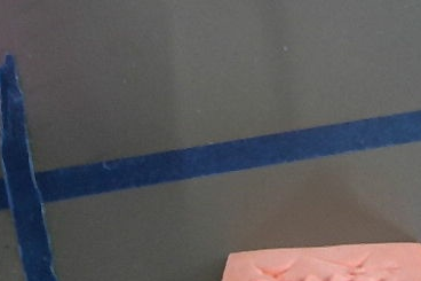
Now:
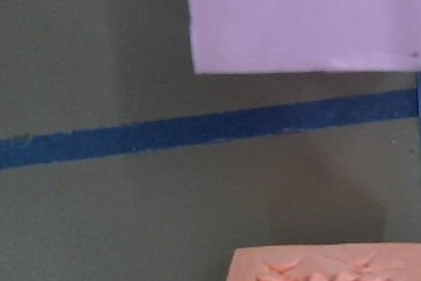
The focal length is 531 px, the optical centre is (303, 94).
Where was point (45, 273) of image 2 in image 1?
out of view
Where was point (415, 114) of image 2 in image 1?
[6, 205]
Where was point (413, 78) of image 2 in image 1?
[0, 167]
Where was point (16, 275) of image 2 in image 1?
out of view
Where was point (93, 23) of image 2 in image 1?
out of view
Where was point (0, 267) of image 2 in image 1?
out of view
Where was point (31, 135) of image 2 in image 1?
out of view
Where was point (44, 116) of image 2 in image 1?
out of view
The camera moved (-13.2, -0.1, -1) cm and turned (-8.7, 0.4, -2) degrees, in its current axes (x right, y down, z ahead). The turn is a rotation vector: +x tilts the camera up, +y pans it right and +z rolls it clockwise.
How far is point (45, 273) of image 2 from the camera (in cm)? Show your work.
In image 1: out of view, so can't triangulate
Depth ≈ 18.0 cm
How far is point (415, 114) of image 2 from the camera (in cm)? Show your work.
In image 1: (6, 205)
Lens distortion: small
Corrected for the turn = (6, 205) rotated by (8.7, -0.4, 2) degrees = (4, 113)
Parallax in x = 4 − 415 = -411 px
Pixels from centre = 4 − 303 = -299 px
Depth = (focal length × move right − pixels from centre × move ahead) / parallax = (531 × (-13.2) − (-299) × (-1)) / (-411) = (-7009.2 − 299) / (-411) = -7308.2 / (-411) = 17.8 cm
